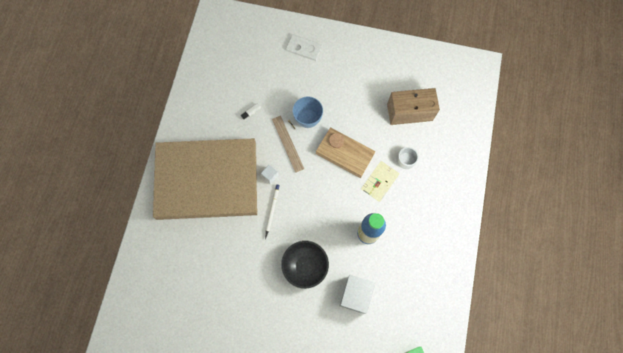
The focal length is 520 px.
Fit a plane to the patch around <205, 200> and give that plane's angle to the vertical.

90 degrees

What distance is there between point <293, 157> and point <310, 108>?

12.9 centimetres

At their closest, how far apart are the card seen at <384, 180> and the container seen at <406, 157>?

1.3 centimetres

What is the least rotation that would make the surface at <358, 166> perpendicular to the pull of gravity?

0 degrees

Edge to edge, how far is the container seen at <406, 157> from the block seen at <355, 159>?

5.3 centimetres

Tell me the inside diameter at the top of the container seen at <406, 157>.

4.0 centimetres

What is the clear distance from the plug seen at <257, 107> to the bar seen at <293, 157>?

3.8 centimetres

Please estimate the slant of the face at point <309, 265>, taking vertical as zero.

90 degrees

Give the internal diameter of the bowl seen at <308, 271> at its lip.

9.4 centimetres

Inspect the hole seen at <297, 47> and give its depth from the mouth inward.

0.8 centimetres

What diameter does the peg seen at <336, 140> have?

3.5 centimetres

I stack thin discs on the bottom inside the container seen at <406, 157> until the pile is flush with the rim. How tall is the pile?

2.9 centimetres

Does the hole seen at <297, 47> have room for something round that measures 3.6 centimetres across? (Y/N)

N

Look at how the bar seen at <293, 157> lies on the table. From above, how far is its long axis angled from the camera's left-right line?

67 degrees

